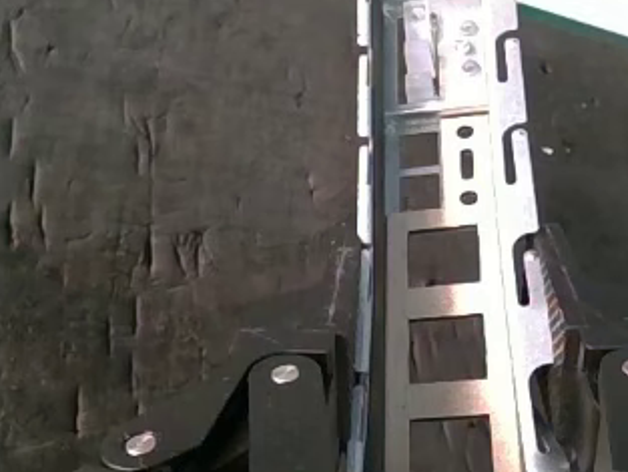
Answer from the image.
**What depth does the camera see the spot at (604, 177) at?
Options: 0.178 m | 0.578 m | 0.263 m | 0.390 m**
0.263 m

**Which of the spot at (608, 318) and the spot at (404, 302) is at the front, depth-wise?
Options: the spot at (608, 318) | the spot at (404, 302)**
the spot at (608, 318)

**Looking at this photo, what's the depth of the spot at (103, 338)?
Options: 0.339 m | 1.335 m | 0.673 m | 0.171 m**
0.171 m

**Please report the distance between the lens and the spot at (45, 127).
Options: 0.184 m | 0.329 m**
0.184 m

**Quick one: depth of the spot at (430, 81)?
Options: 0.028 m | 0.052 m | 0.187 m | 0.099 m**
0.187 m

**From where this photo was taken, how far away is the spot at (169, 185)?
Options: 0.859 m | 0.192 m | 0.521 m | 0.316 m**
0.192 m

